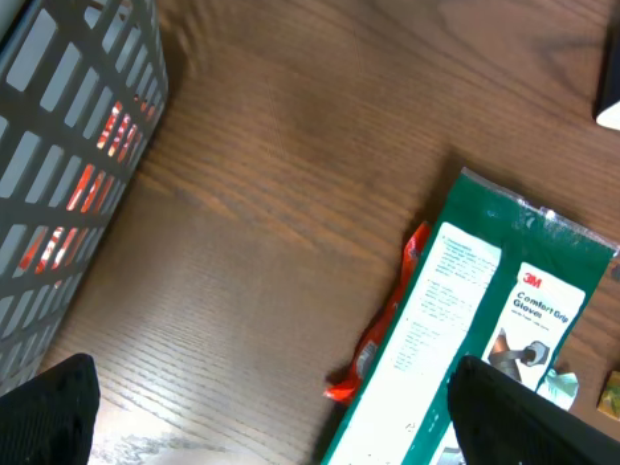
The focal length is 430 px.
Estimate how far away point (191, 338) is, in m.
0.363
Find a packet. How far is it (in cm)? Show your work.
Position in the image: (513, 264)
Edge pixels: (396, 317), (538, 385)
Span in the image = √((538 - 396)² + (385 - 317)²) = 157 px
Physical span ≈ 12.5 cm
Distance from the camera = focal length × physical span / span in the image = 430 × 12.5 / 157 = 34.2 cm
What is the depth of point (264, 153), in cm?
37.5
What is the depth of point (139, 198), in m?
0.367
